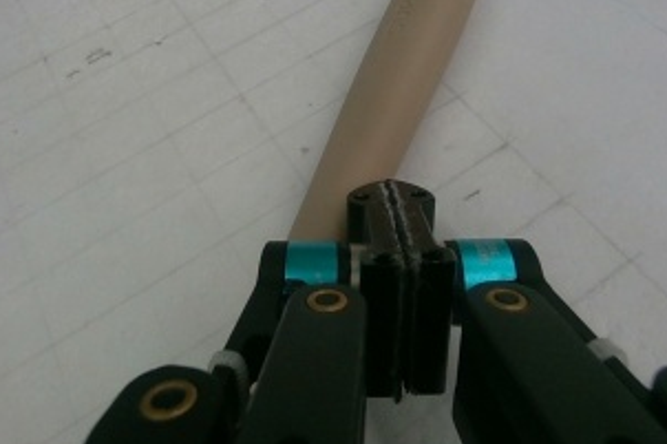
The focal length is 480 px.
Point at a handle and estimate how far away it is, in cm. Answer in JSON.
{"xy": [409, 56], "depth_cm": 10.1}
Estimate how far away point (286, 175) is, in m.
0.125
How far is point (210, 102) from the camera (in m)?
0.141
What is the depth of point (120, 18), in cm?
16.5
